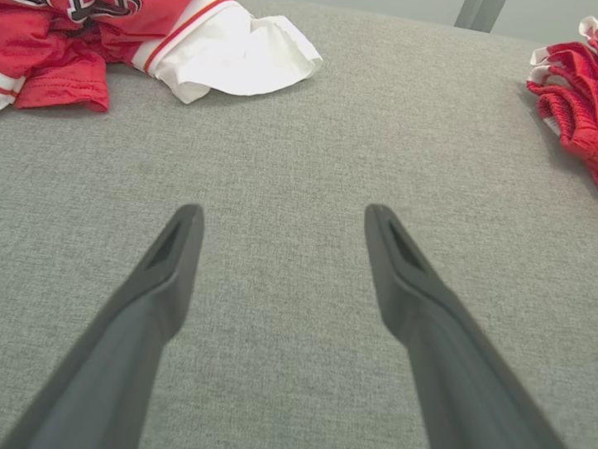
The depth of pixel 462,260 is 23 cm.
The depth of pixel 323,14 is 41 cm.
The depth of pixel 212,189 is 22 cm.
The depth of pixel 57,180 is 21 cm.
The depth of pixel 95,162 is 22 cm.
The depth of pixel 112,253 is 19 cm.
